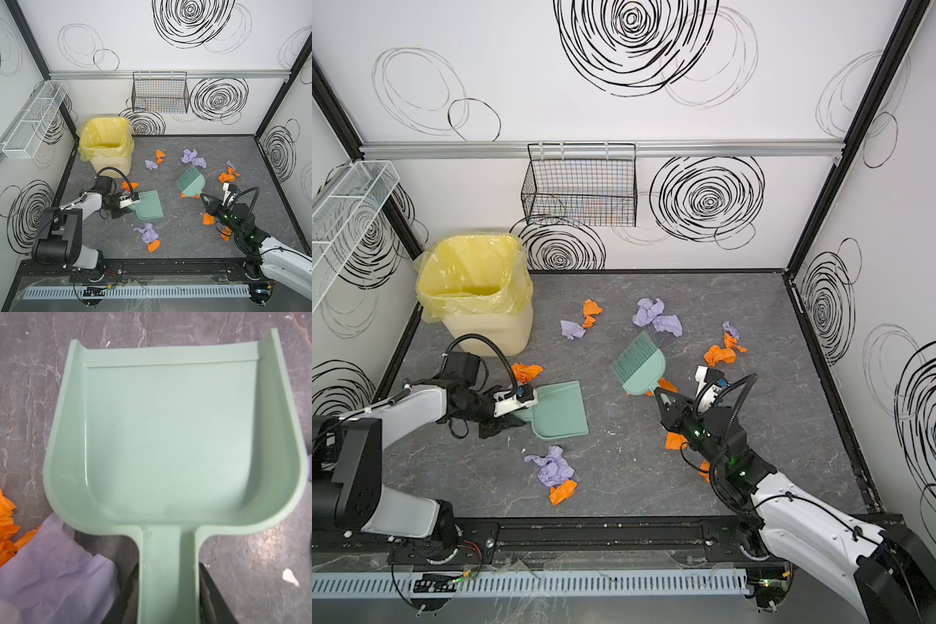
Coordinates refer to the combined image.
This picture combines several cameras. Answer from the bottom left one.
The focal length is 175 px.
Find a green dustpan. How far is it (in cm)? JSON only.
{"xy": [171, 433], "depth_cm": 12.2}
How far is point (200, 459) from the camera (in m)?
0.118
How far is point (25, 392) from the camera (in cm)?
13.7
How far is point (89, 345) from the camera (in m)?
0.140
